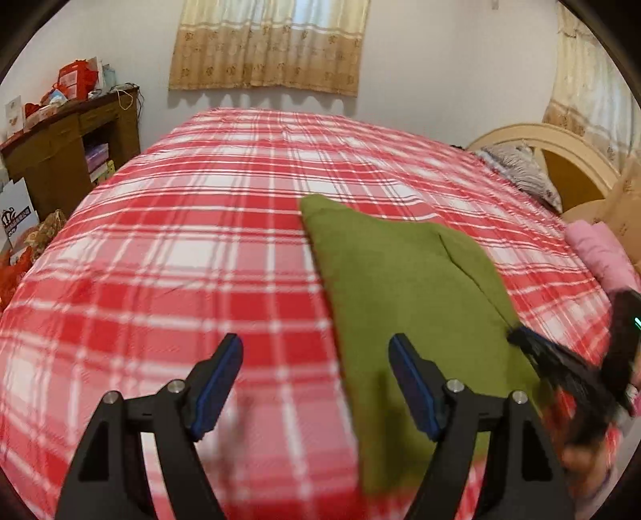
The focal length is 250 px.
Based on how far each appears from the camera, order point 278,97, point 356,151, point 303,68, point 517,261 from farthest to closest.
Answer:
point 278,97 > point 303,68 > point 356,151 > point 517,261

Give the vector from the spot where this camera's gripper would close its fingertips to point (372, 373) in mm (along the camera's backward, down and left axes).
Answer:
(-13, 30, -38)

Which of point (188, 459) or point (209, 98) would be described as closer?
point (188, 459)

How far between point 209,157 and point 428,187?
1.570 ft

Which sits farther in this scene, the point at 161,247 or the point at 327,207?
the point at 327,207

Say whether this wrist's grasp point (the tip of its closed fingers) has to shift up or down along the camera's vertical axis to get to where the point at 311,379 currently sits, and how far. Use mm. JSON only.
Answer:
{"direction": "down", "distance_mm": 40}

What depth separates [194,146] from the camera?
466mm

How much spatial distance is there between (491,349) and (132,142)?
228.7 cm

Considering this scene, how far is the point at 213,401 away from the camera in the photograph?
7.6 cm

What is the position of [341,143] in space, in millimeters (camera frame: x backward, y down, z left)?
(-622, -363, -83)

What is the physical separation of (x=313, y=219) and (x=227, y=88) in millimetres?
1862

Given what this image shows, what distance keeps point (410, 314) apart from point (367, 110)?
83.88 inches

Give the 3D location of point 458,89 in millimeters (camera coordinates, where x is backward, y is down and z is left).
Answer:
(-1502, -1724, -1374)

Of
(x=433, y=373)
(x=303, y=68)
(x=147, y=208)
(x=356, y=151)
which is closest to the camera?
(x=433, y=373)

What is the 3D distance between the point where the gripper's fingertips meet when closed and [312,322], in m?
0.067

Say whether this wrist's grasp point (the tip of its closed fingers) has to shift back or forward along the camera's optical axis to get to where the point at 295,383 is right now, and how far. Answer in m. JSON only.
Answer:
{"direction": "forward", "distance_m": 0.025}

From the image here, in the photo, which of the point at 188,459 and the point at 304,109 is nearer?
the point at 188,459

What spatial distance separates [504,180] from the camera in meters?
0.885

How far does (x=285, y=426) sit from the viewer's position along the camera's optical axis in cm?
13.2

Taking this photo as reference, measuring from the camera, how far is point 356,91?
1547mm

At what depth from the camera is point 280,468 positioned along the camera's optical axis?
0.111m

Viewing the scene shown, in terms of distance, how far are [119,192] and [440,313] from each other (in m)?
0.464

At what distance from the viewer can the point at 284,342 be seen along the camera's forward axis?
0.178 m

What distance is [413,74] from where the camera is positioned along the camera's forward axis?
145.1 cm

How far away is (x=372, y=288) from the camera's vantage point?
0.607 feet

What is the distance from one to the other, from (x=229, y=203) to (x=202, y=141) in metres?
0.354

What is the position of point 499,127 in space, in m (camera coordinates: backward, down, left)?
(-1.170, -1.073, -1.385)
